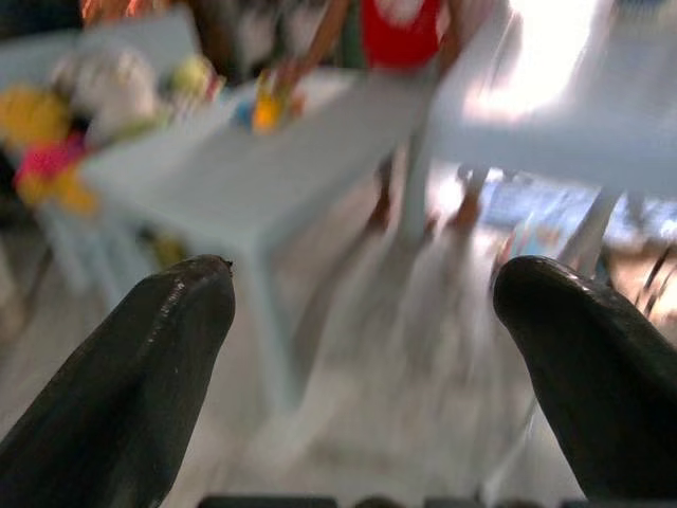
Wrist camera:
Question: The spot at pixel x=482, y=479 — depth?
Answer: Along the camera's viewing axis, the spot at pixel x=482, y=479 is 80.7 cm out.

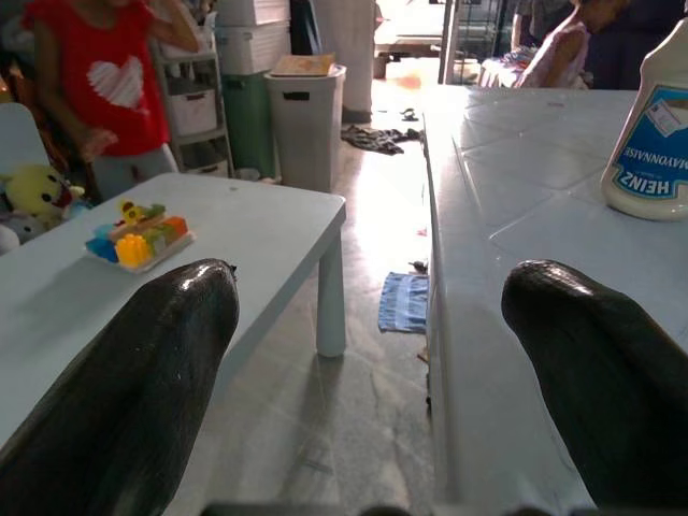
Question: The spot at pixel x=664, y=381 — depth?
Answer: Along the camera's viewing axis, the spot at pixel x=664, y=381 is 6.2 cm out.

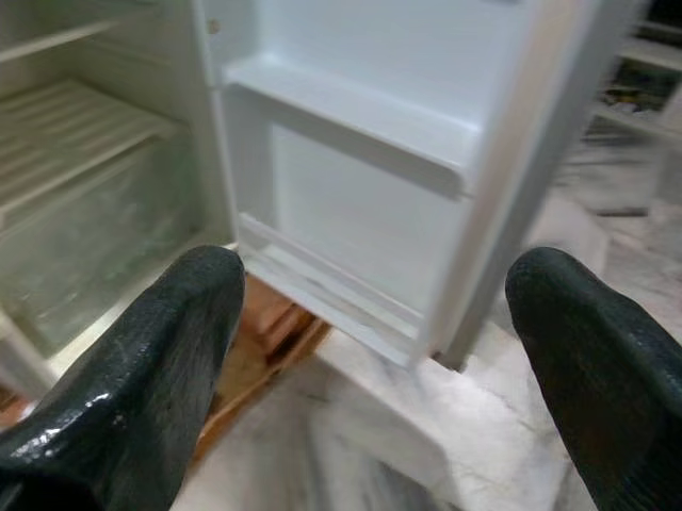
Question: The spot at pixel x=265, y=228 — depth?
Answer: Along the camera's viewing axis, the spot at pixel x=265, y=228 is 60.1 cm out.

